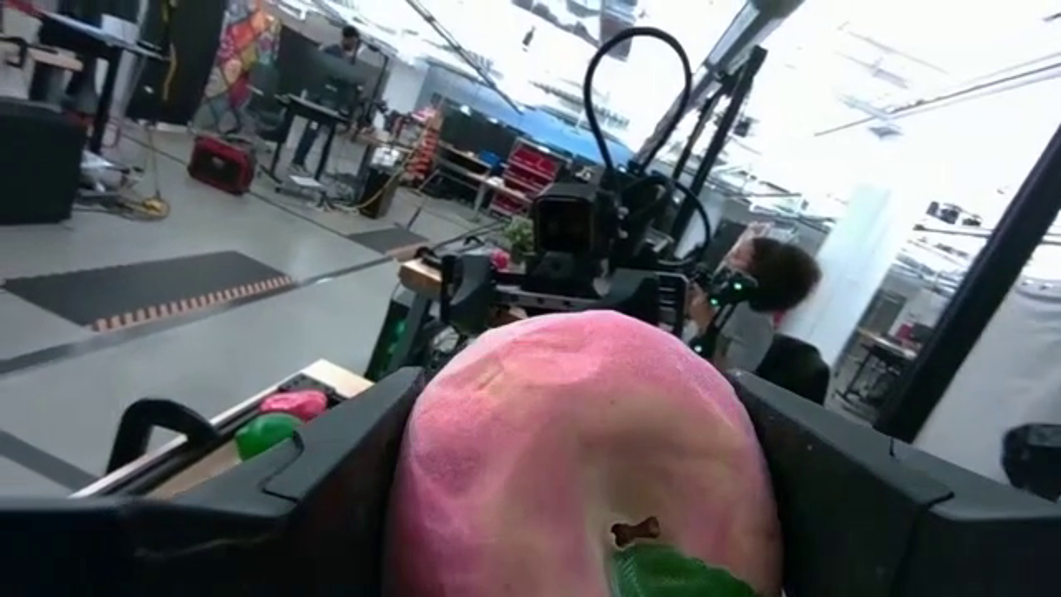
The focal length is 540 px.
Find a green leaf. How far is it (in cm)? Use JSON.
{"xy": [654, 572], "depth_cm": 7.5}
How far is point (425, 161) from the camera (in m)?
5.442
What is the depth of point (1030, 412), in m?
2.284
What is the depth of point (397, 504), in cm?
8.0
